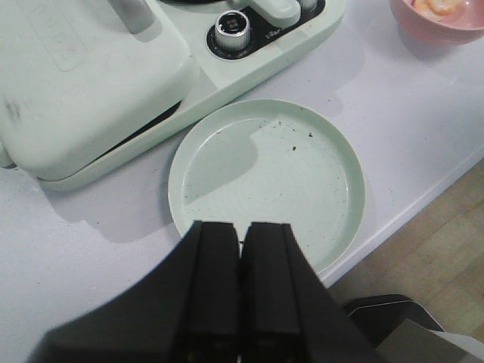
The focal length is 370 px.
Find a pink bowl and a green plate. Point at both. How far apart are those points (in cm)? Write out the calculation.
Pink bowl: pixel (452, 33), depth: about 37.9 cm
Green plate: pixel (262, 160), depth: about 37.3 cm
Gap across the image: about 23.2 cm
Depth gap = 37.9 - 37.3 = 0.6 cm
Total distance = sqrt(gap across the image^2 + depth gap^2) = sqrt(23.2^2 + 0.6^2) = 23.2 cm
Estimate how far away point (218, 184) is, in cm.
36.2
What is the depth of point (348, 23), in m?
0.451
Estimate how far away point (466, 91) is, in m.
0.413
